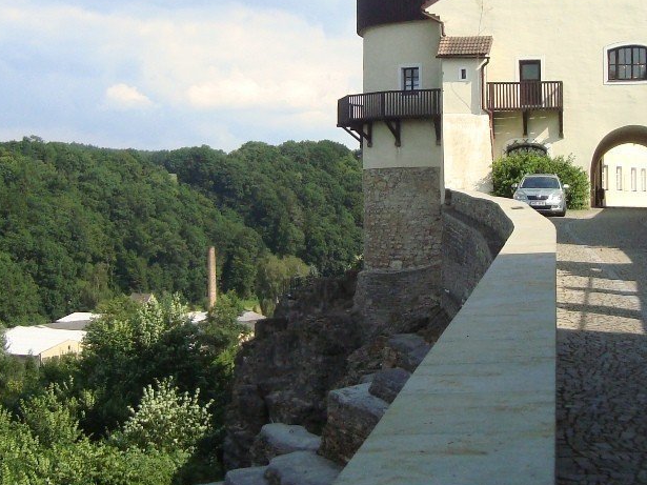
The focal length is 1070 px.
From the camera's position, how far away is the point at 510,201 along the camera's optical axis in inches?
785

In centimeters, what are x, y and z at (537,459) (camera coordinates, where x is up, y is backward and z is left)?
(-66, -333, -66)

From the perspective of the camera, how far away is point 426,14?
1464 inches

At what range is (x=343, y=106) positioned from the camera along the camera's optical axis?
38632 mm

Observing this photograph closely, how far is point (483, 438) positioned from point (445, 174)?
31.2 m

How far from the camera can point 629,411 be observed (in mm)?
6962

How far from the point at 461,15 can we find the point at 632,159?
2687cm

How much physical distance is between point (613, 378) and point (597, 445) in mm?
2119

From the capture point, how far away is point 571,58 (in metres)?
36.1

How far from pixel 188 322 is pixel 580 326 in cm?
3448

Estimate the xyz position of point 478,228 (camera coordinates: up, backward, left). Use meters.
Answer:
(0.25, -19.36, -2.80)

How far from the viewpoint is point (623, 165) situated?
59585 millimetres

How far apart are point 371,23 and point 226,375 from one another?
14.5 metres

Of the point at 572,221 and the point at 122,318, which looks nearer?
the point at 572,221

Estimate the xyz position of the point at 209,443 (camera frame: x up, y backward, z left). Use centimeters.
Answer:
(-552, -3012, 312)

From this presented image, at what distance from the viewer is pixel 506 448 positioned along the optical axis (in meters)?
3.49

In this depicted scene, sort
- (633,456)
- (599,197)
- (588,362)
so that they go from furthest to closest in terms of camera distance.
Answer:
(599,197) > (588,362) > (633,456)

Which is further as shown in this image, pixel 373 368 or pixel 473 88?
pixel 473 88

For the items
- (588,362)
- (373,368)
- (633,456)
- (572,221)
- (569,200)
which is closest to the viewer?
(633,456)

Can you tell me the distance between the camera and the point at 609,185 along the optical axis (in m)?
59.0

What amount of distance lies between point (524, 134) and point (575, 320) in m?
26.1

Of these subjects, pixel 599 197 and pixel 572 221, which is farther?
pixel 599 197

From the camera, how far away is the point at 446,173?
34460 mm
